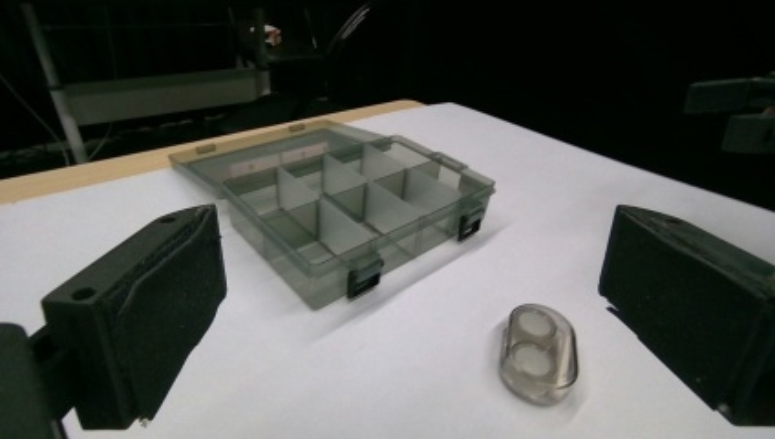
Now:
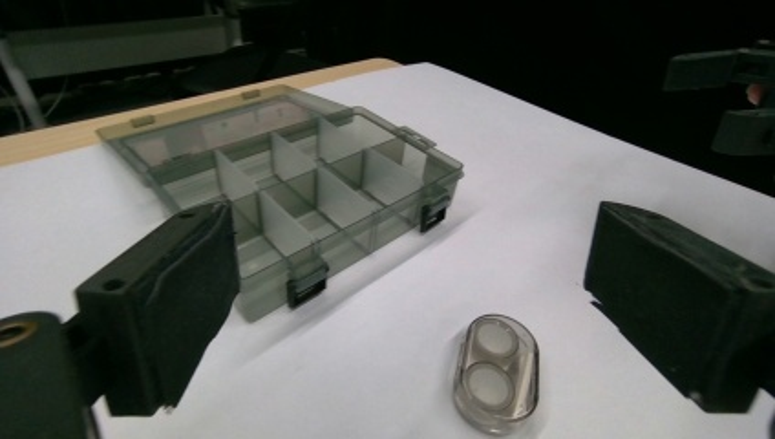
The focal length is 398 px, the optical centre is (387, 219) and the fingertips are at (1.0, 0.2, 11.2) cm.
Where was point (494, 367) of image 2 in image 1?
[536, 346]
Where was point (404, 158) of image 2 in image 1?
[440, 178]
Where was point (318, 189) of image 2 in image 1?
[367, 202]
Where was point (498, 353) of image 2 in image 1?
[538, 335]
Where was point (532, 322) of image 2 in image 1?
[567, 313]
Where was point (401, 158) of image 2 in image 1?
[437, 177]
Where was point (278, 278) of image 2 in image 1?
[339, 271]
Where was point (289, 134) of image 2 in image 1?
[338, 157]
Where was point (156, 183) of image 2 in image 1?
[233, 195]
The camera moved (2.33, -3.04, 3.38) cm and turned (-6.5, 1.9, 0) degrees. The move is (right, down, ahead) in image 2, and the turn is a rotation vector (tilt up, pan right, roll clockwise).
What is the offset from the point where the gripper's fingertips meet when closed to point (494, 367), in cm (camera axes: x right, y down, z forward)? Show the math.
Match in image 1: (536, 346)
Lens distortion: small
Corrected for the turn = (536, 346) rotated by (6.5, -1.9, 0) degrees = (517, 297)
Parallax in y = 297 - 367 = -70 px
Pixels from centre = 297 - 219 = 78 px
Depth = (focal length * move down - pixels from centre * move ahead) / parallax = (398 * (-3.04) - 78 * 3.38) / (-70) = (-1209.92 - 263.64) / (-70) = -1473.56 / (-70) = 21.1 cm
Right of the camera = (x - centre x) * depth / focal length = (494 - 387) * 21.1 / 398 = 5.7 cm
Down from the camera = (y - centre y) * depth / focal length = (367 - 219) * 21.1 / 398 = 7.8 cm
From the fingertips = (right, down, depth) - fingertips = (5.7, 7.8, 21.1) - (1.0, 0.2, 11.2) = (4.7, 7.6, 9.9) cm
Between the fingers? no
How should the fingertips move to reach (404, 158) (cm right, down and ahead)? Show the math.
Match in image 1: (440, 178)
Lens distortion: small
Corrected for the turn = (440, 178) rotated by (6.5, -1.9, 0) degrees = (427, 132)
Parallax in y = 132 - 158 = -26 px
Pixels from centre = 132 - 219 = -87 px
Depth = (focal length * move down - pixels from centre * move ahead) / parallax = (398 * (-3.04) - (-87) * 3.38) / (-26) = (-1209.92 - (-294.06)) / (-26) = -915.86 / (-26) = 35.2 cm
Right of the camera = (x - centre x) * depth / focal length = (404 - 387) * 35.2 / 398 = 1.5 cm
Down from the camera = (y - centre y) * depth / focal length = (158 - 219) * 35.2 / 398 = -5.4 cm
From the fingertips = (right, down, depth) - fingertips = (1.5, -5.4, 35.2) - (1.0, 0.2, 11.2) = (0.5, -5.6, 24.0) cm
Between the fingers? no
